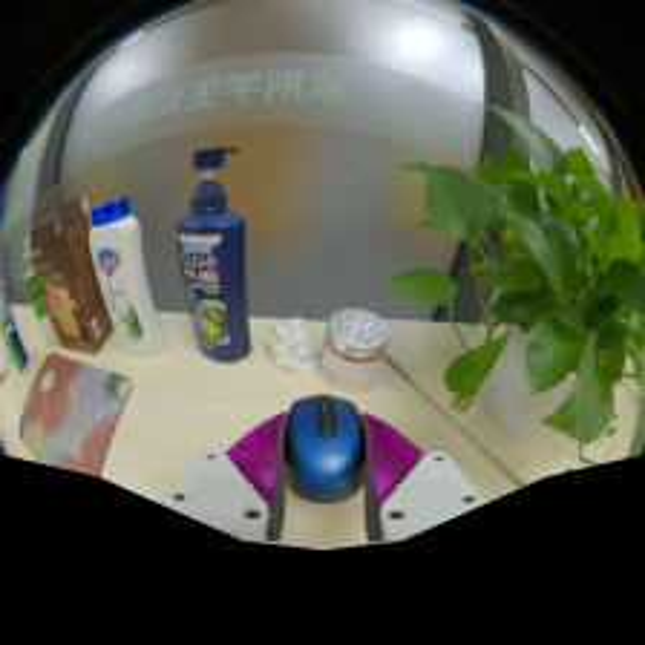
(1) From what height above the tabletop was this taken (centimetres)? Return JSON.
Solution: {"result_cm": 22.6}
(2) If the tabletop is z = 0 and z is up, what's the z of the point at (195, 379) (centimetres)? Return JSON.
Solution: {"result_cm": 0.0}
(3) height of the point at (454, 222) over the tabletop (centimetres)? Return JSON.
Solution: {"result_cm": 19.9}
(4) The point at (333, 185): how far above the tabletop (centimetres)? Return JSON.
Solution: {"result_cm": 18.9}
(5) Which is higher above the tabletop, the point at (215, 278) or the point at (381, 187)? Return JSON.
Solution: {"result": "point at (381, 187)"}
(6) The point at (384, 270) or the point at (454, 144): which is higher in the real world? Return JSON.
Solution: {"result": "point at (454, 144)"}
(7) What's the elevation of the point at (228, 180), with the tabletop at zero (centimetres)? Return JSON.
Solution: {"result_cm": 19.1}
